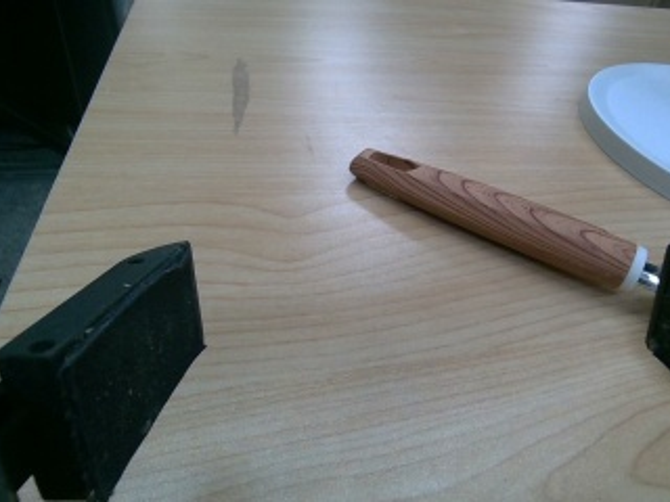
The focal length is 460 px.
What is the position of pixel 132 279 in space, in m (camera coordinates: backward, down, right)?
(-0.080, 0.005, -0.034)

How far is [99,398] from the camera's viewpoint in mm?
67

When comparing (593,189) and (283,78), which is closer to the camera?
(593,189)

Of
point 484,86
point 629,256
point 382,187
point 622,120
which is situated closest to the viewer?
point 629,256

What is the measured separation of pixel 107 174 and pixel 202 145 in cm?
4.2

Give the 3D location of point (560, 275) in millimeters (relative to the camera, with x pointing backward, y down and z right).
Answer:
(-170, 9, 88)

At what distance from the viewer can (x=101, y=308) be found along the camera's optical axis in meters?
0.070

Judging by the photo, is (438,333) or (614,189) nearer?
(438,333)

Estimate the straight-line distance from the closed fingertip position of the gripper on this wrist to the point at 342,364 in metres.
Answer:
0.046

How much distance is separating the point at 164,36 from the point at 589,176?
0.275 meters

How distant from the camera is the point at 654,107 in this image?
0.268 meters

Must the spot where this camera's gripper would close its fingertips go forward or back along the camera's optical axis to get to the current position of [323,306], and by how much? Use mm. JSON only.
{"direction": "forward", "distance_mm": 43}

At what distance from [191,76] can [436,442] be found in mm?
238

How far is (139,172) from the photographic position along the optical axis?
20.0cm

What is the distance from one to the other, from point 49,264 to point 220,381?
76mm

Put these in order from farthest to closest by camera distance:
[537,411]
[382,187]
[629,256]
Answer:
1. [382,187]
2. [629,256]
3. [537,411]

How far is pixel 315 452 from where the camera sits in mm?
119

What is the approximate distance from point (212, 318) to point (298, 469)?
0.055 meters

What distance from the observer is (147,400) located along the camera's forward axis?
0.259 feet

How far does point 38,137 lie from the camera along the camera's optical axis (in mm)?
1219

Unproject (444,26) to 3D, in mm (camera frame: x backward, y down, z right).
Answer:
(-377, -191, 94)

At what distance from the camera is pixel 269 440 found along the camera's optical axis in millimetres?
121

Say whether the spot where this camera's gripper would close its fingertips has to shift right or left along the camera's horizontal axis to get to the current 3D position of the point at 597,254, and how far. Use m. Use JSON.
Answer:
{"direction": "right", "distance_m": 0.074}

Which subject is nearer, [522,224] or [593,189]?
[522,224]

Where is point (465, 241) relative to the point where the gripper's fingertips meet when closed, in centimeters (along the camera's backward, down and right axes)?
(-7.1, -0.6, 3.3)

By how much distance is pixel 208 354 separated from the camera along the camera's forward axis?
0.452 ft

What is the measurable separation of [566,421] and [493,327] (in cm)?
3.6
